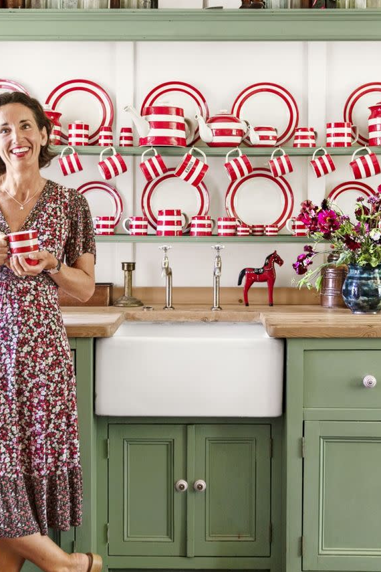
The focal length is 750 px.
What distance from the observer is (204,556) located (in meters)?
2.62

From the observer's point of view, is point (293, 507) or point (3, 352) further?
point (293, 507)

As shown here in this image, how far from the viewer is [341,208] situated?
329 centimetres

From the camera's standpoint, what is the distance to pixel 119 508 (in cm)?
260

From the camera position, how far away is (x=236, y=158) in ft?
10.3

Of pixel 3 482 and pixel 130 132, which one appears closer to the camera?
pixel 3 482

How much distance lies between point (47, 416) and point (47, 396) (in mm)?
57

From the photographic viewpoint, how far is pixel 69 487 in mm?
2196

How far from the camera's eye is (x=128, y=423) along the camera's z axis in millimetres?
2582

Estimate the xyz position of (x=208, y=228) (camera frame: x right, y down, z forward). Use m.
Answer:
(0.07, -0.24, 3.11)

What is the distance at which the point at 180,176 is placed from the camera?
3089 mm

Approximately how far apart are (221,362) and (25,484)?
29.6 inches

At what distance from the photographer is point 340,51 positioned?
321 centimetres

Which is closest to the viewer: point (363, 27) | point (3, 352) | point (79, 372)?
point (3, 352)

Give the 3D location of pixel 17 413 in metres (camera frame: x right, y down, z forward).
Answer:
(-0.48, 0.36, 2.09)

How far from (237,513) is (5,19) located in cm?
212

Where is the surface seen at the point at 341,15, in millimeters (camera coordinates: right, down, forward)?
(618, -1103, 3031)

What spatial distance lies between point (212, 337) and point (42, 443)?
71cm

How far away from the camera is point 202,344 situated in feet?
8.24

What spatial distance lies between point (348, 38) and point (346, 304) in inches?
44.0

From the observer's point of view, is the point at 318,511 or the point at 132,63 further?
the point at 132,63

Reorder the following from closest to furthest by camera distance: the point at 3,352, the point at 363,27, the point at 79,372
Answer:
the point at 3,352 → the point at 79,372 → the point at 363,27

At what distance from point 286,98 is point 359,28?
0.40 m
